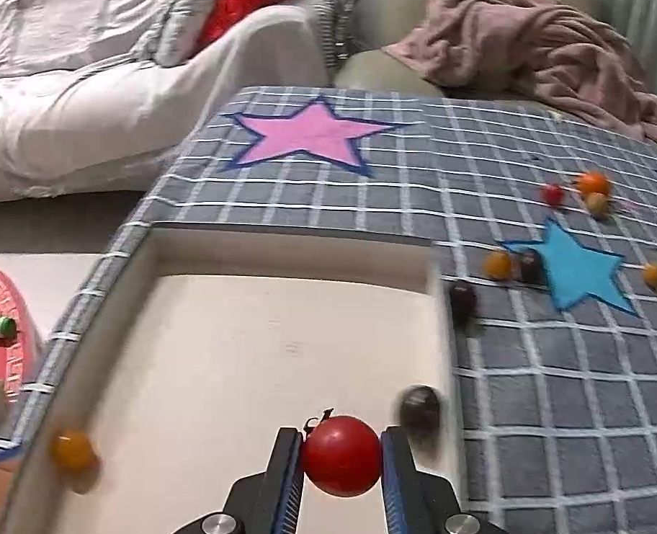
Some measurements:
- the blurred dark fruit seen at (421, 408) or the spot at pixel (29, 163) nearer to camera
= blurred dark fruit seen at (421, 408)
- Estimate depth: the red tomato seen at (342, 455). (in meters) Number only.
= 0.104
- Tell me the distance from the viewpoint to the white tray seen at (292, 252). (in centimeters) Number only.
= 31.1
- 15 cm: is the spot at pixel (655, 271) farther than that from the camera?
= Yes.
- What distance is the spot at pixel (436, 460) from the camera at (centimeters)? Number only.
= 20.2
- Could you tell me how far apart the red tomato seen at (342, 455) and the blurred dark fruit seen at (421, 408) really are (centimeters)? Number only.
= 11.5
